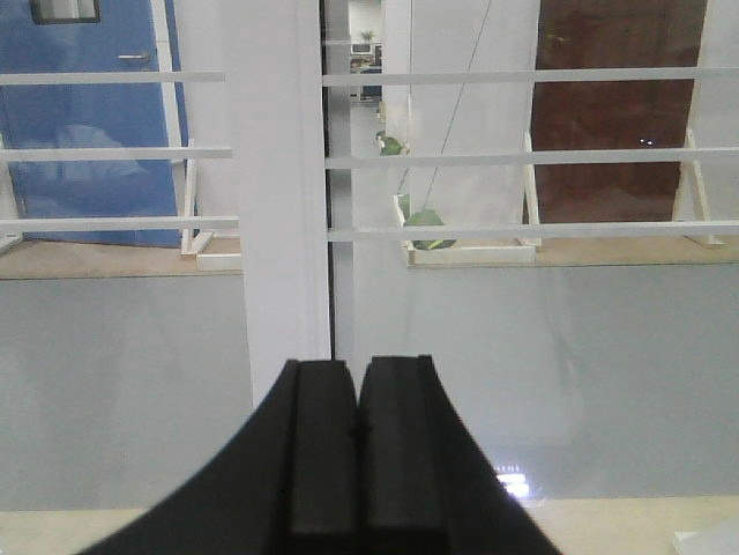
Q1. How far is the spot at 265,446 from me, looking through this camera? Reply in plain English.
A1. I'd say 8.4 centimetres.

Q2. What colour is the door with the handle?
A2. Blue

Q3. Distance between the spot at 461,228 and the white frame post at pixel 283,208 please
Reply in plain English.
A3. Roughly 16.2 centimetres.

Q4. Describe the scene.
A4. A dark gripper points forward from the bottom of the view, over a pale tan surface. Ahead are grey panels with a thick white post and white horizontal rails above them. Behind the rails are a blue door on the left, a dark brown door-like panel on the right, and some green leaves near white wooden supports.

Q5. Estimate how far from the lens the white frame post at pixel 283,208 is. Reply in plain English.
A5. It's roughly 50.4 centimetres from the lens.

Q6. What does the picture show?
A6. A dark gripper faces a white post and rails with grey panels below, with a blue door and a brown panel in the background.

